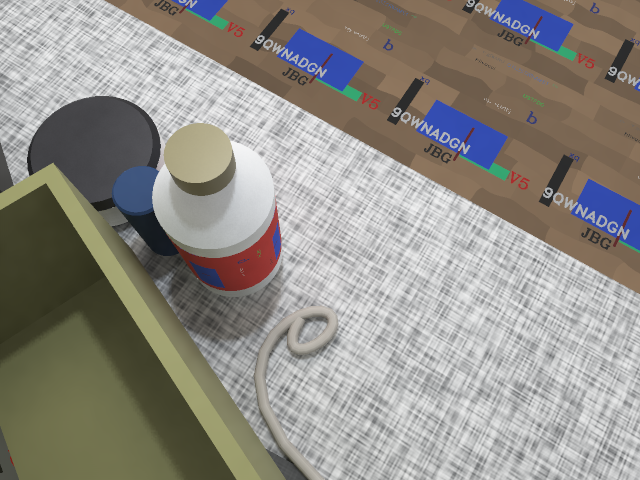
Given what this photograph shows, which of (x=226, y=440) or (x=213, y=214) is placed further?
(x=213, y=214)

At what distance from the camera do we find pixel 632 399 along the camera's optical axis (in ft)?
1.113

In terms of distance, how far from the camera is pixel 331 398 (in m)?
0.337

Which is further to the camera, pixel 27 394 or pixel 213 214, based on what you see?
pixel 27 394

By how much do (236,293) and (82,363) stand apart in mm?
102

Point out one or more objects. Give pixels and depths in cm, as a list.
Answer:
- can (97, 147): 35.5 cm

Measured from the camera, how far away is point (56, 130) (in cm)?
35.8

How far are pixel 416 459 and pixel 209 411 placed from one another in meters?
0.159

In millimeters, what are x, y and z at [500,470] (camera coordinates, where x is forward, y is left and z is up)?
(324, -106, -135)

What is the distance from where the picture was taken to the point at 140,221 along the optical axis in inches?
12.16

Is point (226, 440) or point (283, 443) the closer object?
point (226, 440)

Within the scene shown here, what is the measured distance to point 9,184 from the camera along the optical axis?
372 mm

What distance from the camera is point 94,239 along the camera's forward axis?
24.3 cm

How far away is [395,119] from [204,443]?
41.35 inches

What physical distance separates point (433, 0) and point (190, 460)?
1.343 meters

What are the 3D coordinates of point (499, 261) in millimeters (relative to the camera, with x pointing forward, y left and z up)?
(369, -120, -14)

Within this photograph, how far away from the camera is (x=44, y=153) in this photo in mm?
352

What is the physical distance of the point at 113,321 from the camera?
0.348 metres
